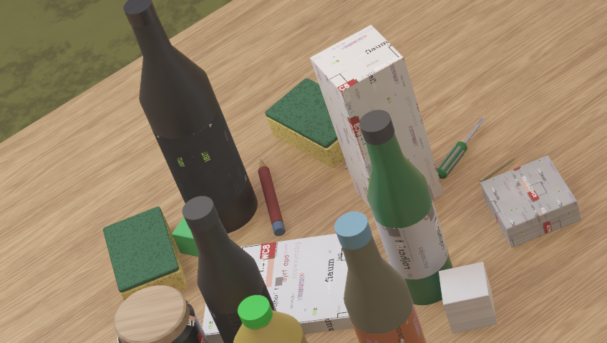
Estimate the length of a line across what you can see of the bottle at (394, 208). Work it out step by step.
True span ≈ 5.9 cm
Edges: (373, 216), (431, 197)
Span in the image = sqrt((431 - 373)^2 + (216 - 197)^2) = 61 px
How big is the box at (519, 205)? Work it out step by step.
True span ≈ 8.1 cm
Edges: (493, 216), (567, 186)
Span in the image = sqrt((567 - 493)^2 + (216 - 186)^2) = 80 px
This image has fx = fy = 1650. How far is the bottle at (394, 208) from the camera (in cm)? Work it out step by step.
Depth = focal length * true span / span in the image = 1650 * 5.9 / 61 = 159.6 cm
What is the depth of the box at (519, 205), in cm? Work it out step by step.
Depth = focal length * true span / span in the image = 1650 * 8.1 / 80 = 167.1 cm
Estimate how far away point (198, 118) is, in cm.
171.5
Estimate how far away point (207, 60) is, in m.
2.06
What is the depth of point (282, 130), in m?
1.89
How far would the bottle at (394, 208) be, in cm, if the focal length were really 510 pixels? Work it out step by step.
Depth = focal length * true span / span in the image = 510 * 5.9 / 61 = 49.3 cm
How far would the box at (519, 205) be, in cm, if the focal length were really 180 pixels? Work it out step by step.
Depth = focal length * true span / span in the image = 180 * 8.1 / 80 = 18.2 cm
